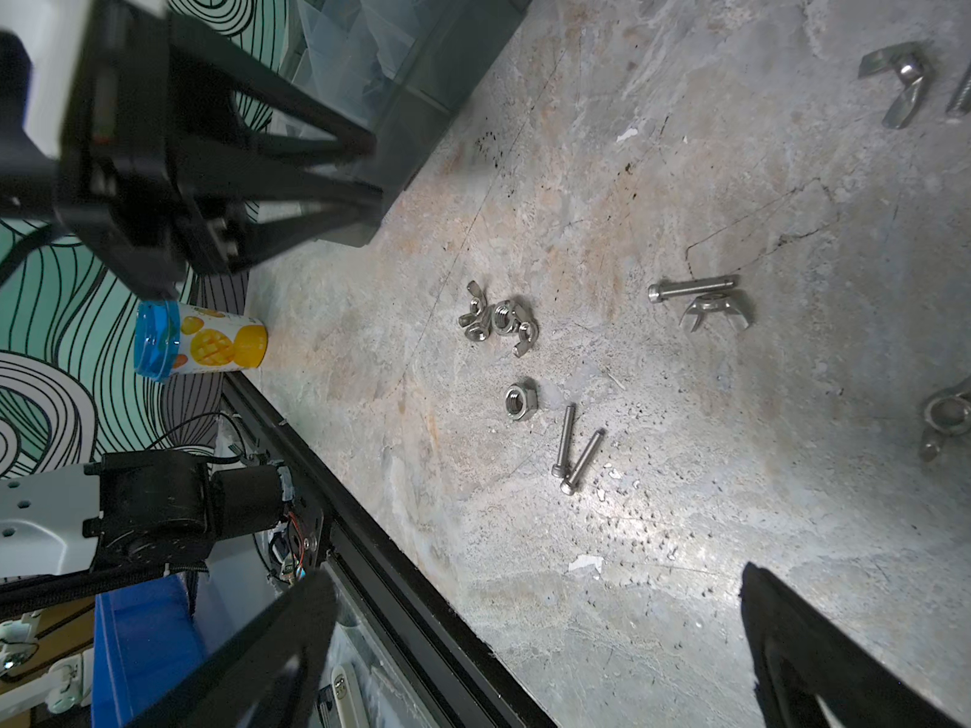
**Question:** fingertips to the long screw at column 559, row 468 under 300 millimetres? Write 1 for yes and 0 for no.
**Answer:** 1

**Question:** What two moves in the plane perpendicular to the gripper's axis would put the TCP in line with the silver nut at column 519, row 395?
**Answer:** left: 0.6 centimetres, down: 3.7 centimetres

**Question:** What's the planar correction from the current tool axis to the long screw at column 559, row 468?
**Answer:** right: 1.6 centimetres, down: 5.5 centimetres

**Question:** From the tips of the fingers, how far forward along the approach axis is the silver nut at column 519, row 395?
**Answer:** 14.4 centimetres

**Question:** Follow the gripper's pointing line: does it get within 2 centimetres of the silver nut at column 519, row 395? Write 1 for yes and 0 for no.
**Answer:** 0

